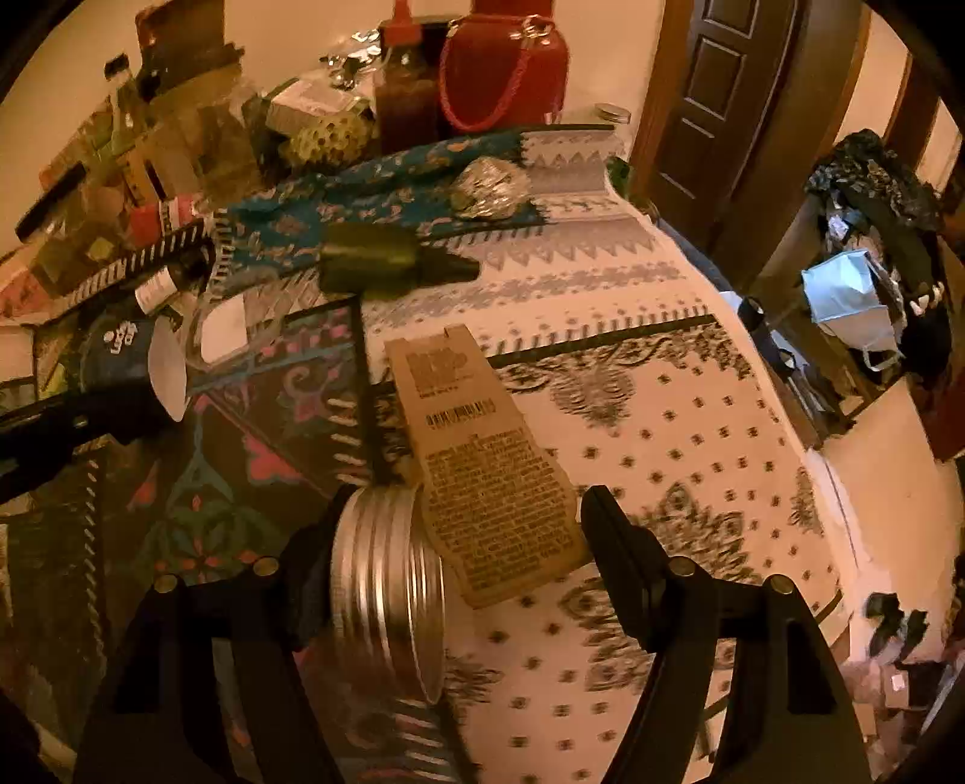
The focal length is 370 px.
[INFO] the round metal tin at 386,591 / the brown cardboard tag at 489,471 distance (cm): 5.5
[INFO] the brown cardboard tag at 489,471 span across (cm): 4.3
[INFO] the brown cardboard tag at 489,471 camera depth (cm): 12.3
